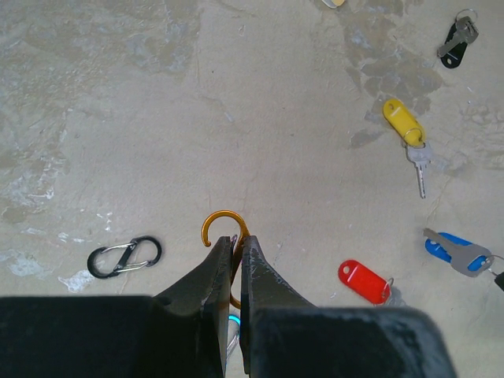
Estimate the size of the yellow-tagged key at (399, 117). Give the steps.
Real size ≈ 5.0 cm
Edges: (387, 102), (422, 145)
Size in pixels = √((422 - 387)² + (145 - 102)²) = 55 px
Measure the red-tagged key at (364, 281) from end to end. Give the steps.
Real size ≈ 5.0 cm
Edges: (340, 265), (388, 298)
Size in pixels = √((388 - 340)² + (298 - 265)²) = 58 px
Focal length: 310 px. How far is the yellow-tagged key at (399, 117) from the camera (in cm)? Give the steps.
Depth = focal length × real size / size in pixels = 310 × 5.0 / 55 = 28.2 cm
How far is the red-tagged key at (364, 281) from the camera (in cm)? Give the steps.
Depth = focal length × real size / size in pixels = 310 × 5.0 / 58 = 26.7 cm
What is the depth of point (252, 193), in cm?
24.3
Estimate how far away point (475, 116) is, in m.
0.290
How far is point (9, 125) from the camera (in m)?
0.211
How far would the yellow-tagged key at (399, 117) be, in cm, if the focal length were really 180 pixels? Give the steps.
Depth = focal length × real size / size in pixels = 180 × 5.0 / 55 = 16.4 cm
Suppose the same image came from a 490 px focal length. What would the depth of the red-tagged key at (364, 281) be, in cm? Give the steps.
Depth = focal length × real size / size in pixels = 490 × 5.0 / 58 = 42.2 cm
